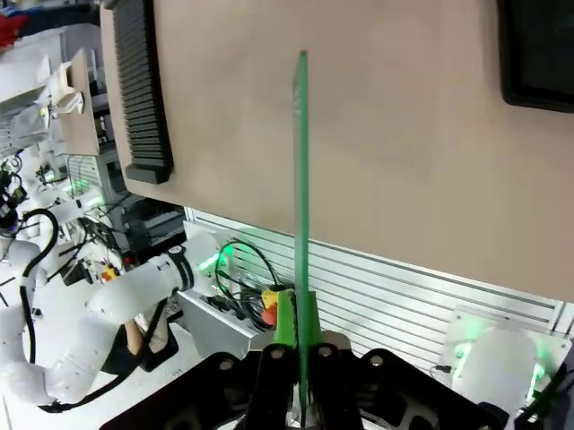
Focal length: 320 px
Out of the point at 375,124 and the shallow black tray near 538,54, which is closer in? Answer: The shallow black tray near 538,54.
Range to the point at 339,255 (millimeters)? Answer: About 652 mm.
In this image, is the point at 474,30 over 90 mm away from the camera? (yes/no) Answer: Yes.
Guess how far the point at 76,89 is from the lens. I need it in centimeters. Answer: About 147.4 cm.
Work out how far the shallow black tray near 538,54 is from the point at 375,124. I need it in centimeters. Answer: About 19.7 cm.
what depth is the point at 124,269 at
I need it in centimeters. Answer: About 181.6 cm.
